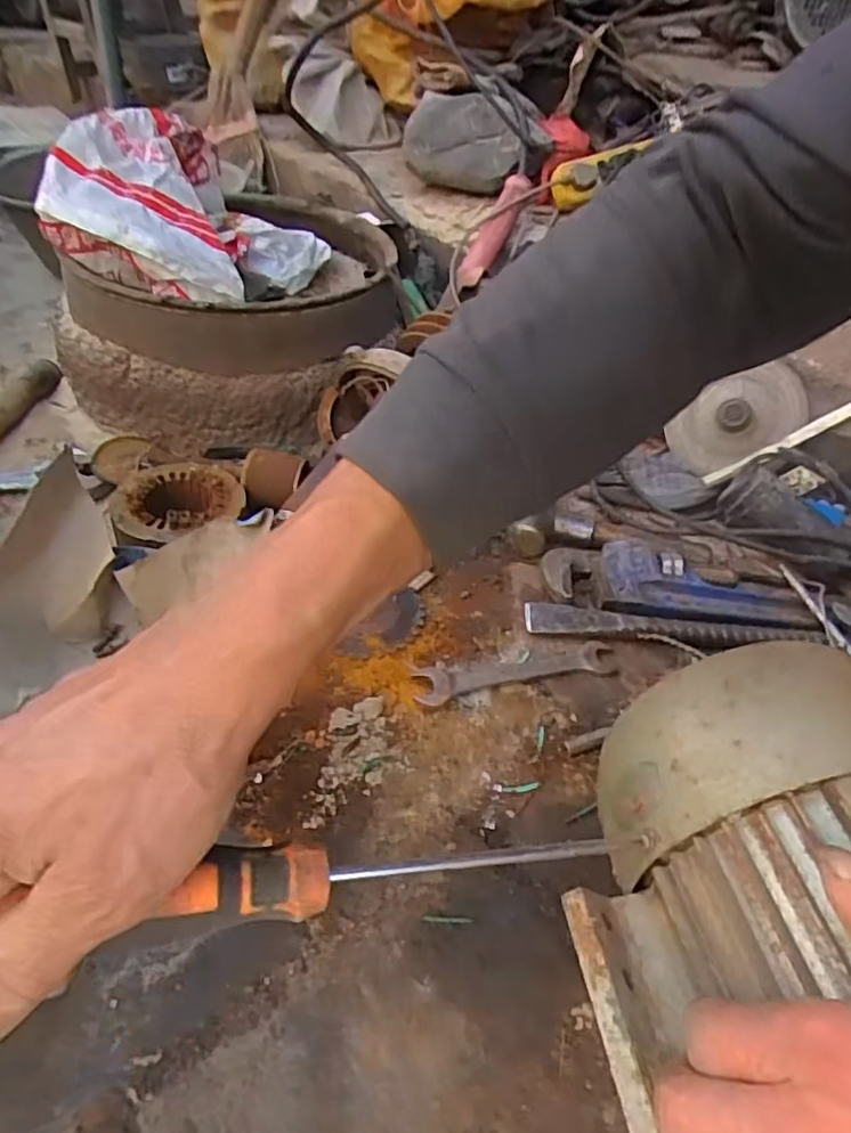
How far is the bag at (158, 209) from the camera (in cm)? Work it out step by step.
Edges: (61, 133), (300, 293)
Real size ≈ 32.6 cm
Size in the image = √((300 − 61)² + (293 − 133)²) = 288 px
Focal length ≈ 690 px
Distance = focal length × real size / size in the image = 690 × 32.6 / 288 = 78.1 cm
